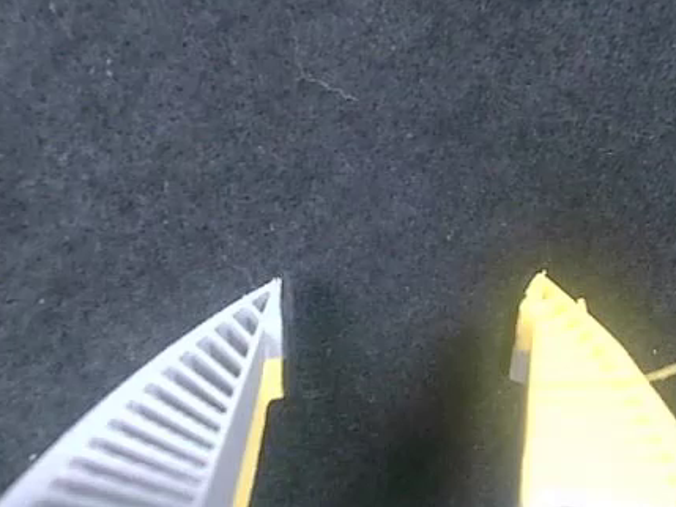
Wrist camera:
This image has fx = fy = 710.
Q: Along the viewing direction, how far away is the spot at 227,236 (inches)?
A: 5.5 in.
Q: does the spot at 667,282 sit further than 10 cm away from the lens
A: Yes.
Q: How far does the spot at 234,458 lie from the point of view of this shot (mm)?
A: 95 mm.
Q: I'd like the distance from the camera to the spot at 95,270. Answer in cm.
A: 13.7 cm.
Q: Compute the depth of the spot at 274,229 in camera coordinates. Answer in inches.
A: 5.6 in.
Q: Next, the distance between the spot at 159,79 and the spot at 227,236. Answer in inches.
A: 1.3 in.
